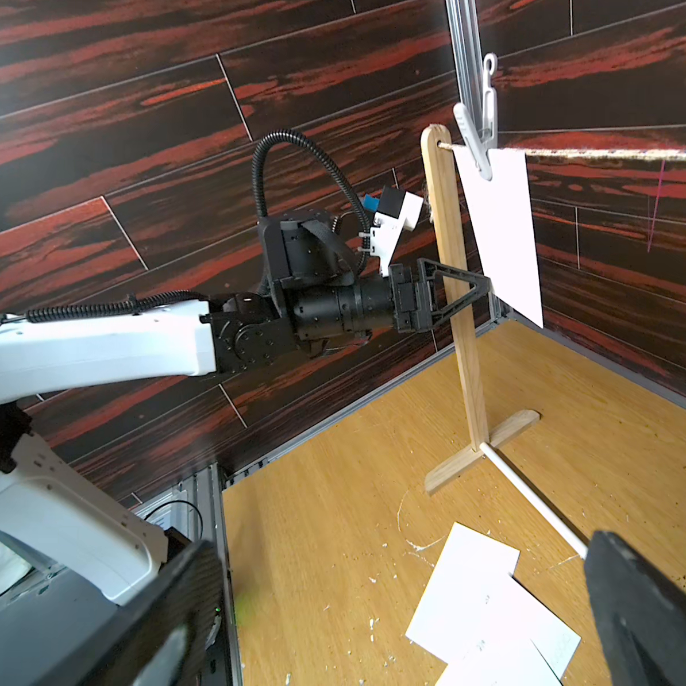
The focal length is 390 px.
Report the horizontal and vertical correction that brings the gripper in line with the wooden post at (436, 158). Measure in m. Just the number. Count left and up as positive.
-0.037, 0.067
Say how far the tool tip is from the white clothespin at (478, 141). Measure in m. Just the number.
0.304
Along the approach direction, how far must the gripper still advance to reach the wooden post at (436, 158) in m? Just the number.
0.345
